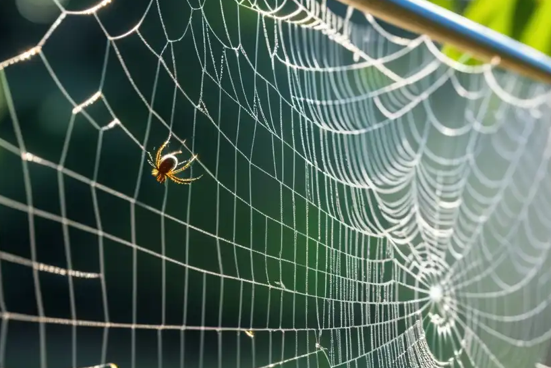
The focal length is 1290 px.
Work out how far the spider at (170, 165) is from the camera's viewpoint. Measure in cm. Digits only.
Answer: 42.9
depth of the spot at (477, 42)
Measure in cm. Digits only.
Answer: 44.6
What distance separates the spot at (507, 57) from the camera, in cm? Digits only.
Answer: 46.2
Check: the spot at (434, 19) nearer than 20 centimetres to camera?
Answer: no
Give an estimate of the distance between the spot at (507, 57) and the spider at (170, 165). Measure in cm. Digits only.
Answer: 12.8
